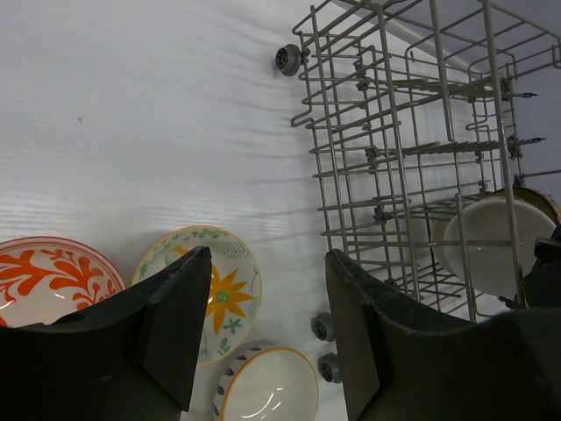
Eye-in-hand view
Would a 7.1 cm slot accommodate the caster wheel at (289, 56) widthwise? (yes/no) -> Yes
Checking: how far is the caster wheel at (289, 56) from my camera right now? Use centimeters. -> I'd estimate 40.0 cm.
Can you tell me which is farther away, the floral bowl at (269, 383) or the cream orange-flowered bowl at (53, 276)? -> Farther: the floral bowl
